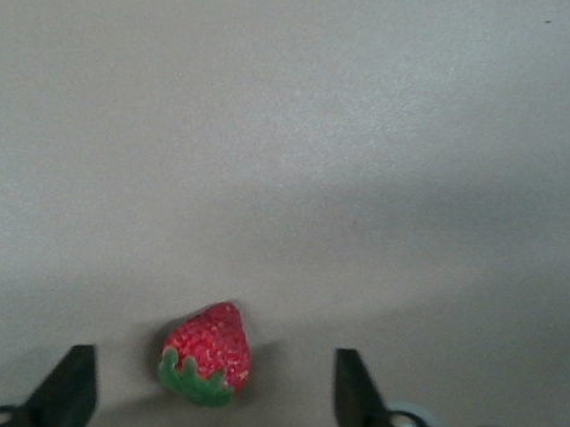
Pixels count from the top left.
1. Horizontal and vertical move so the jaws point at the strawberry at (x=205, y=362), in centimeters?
0.3 cm left / 0.8 cm up
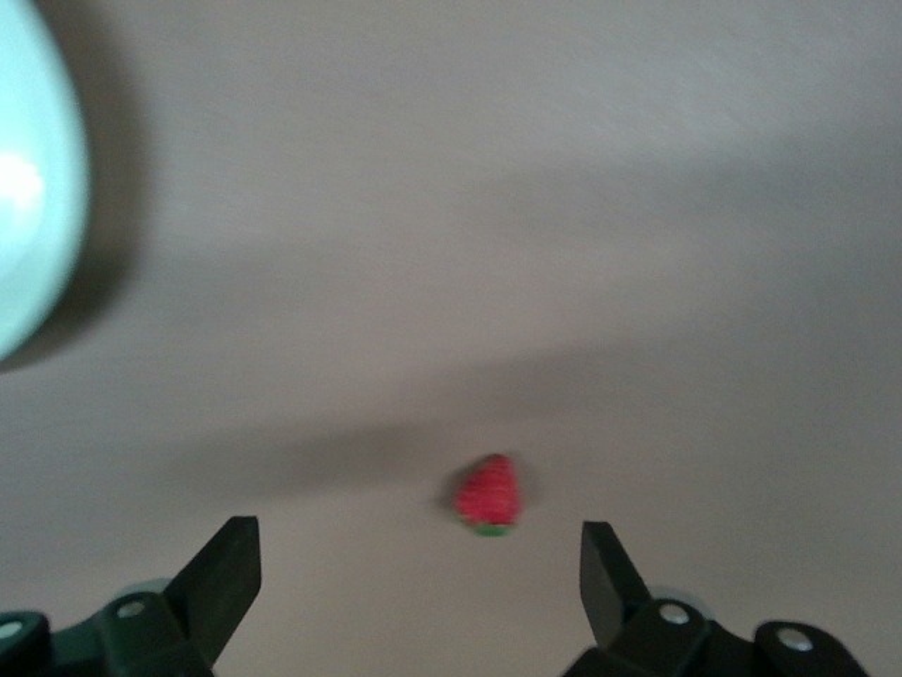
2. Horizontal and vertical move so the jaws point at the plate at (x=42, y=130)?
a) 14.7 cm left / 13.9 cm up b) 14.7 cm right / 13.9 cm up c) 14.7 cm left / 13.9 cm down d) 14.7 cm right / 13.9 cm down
a) 14.7 cm left / 13.9 cm up
